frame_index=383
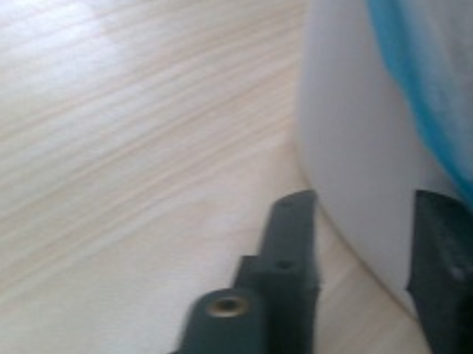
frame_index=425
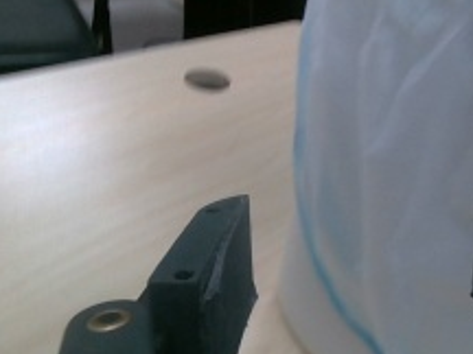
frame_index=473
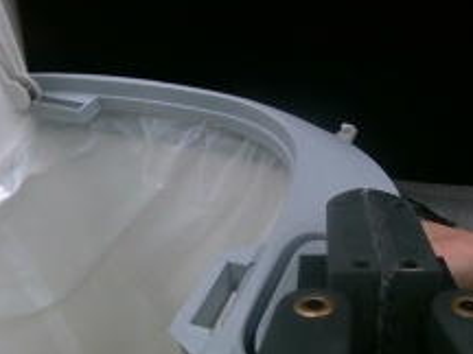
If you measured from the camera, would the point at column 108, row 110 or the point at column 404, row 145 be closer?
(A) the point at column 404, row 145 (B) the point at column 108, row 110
(B) the point at column 108, row 110
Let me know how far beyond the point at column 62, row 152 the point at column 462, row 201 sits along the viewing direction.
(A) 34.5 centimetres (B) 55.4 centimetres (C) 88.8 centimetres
(C) 88.8 centimetres
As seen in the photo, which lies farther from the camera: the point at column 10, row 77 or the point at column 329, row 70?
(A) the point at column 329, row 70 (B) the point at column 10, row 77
(A) the point at column 329, row 70
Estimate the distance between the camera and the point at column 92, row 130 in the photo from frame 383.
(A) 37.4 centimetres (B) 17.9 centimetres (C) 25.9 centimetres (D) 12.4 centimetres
(B) 17.9 centimetres
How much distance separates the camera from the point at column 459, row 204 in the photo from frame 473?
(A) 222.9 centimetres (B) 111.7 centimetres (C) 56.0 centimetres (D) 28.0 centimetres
(B) 111.7 centimetres
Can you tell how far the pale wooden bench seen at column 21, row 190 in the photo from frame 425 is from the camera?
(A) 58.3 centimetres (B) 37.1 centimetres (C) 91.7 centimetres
(B) 37.1 centimetres
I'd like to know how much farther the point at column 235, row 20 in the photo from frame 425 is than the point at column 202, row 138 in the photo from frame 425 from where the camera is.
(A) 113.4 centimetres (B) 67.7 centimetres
(A) 113.4 centimetres
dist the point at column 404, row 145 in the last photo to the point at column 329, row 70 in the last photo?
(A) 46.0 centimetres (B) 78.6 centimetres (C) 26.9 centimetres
(C) 26.9 centimetres
